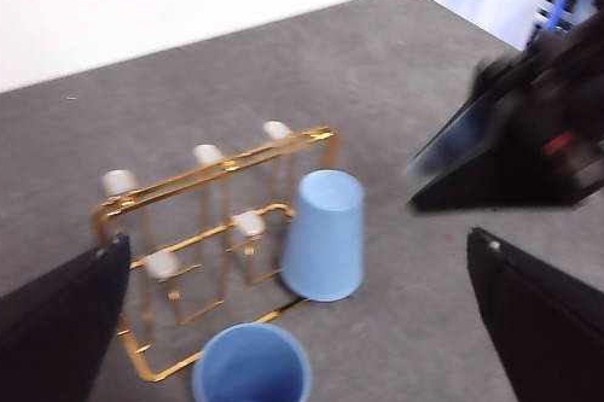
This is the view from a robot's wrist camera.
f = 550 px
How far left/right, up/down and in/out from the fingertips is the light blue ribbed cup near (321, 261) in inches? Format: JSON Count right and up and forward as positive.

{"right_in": 0.8, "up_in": -8.4, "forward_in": 12.6}

